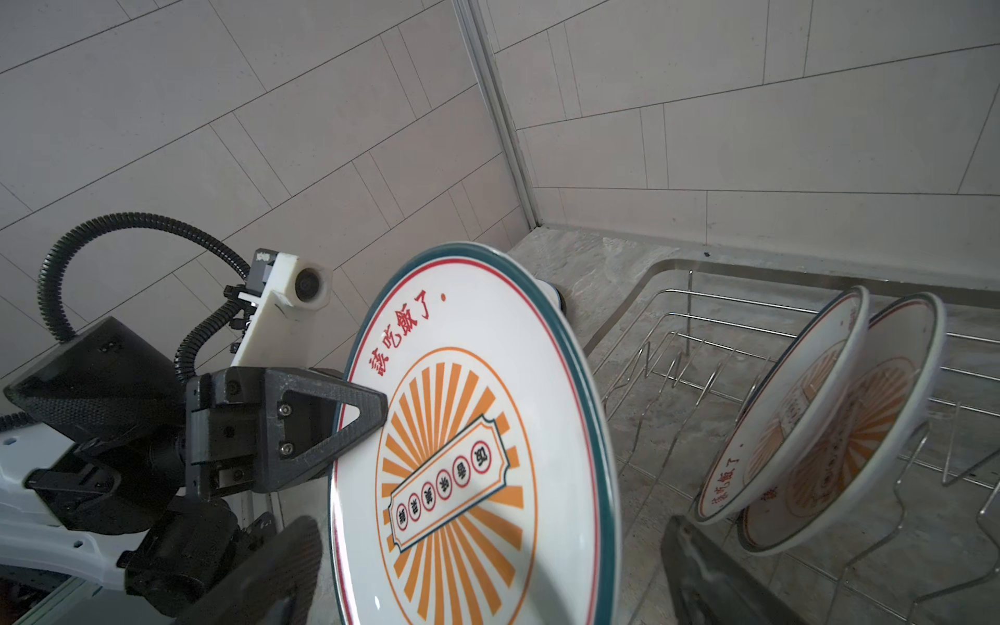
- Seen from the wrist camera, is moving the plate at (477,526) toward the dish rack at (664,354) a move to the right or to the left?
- Right.
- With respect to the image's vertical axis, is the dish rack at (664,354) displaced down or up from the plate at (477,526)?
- Up.
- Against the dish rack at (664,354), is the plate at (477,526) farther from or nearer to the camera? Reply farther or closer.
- Closer.
